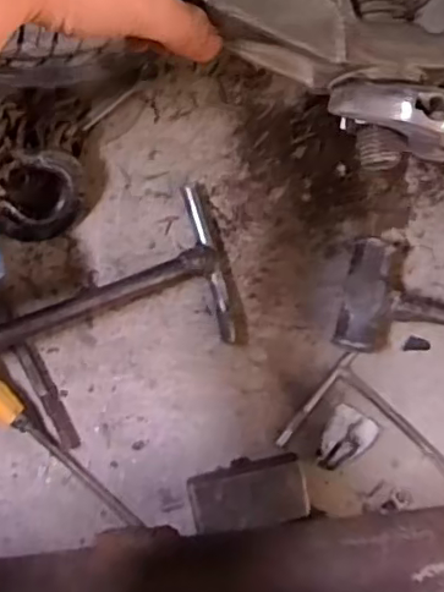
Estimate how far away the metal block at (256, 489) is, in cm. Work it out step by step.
Opposite edges: (189, 505), (306, 486)
True span ≈ 11.3 cm
Span in the image = √((306 − 189)² + (505 − 486)²) = 119 px
Focal length ≈ 680 px
Depth = focal length × true span / span in the image = 680 × 11.3 / 119 = 64.6 cm
